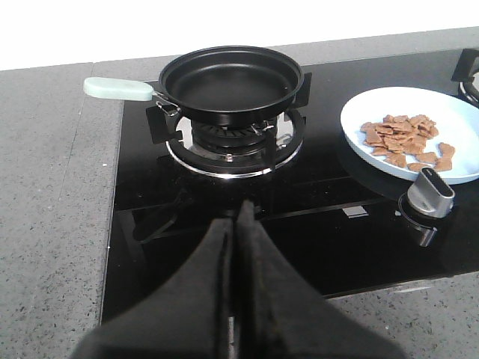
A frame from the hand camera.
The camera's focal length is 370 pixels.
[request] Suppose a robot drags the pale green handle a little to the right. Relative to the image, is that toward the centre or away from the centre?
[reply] Toward the centre.
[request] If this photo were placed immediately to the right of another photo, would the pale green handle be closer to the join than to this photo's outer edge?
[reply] Yes.
